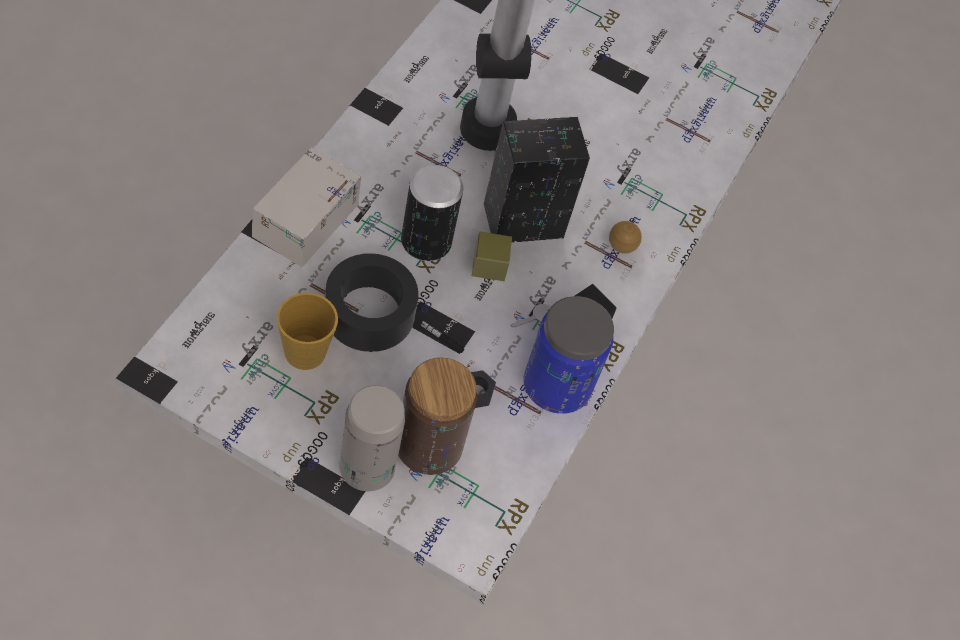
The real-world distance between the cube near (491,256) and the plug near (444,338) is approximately 0.4ft.
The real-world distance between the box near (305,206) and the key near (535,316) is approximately 1.0ft.
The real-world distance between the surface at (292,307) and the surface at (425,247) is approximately 0.7ft.
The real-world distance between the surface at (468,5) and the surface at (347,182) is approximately 1.4ft.
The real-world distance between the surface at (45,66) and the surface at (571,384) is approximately 5.2ft.
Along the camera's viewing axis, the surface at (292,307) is 5.4ft out.
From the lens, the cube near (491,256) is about 5.7ft away.
